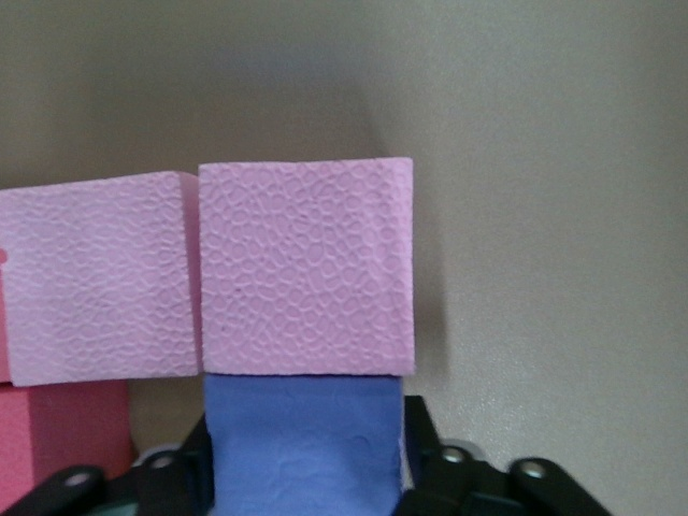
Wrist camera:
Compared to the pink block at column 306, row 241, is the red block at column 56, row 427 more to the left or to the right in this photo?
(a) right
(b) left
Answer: (b)
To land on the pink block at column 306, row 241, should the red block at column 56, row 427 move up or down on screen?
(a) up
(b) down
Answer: (a)
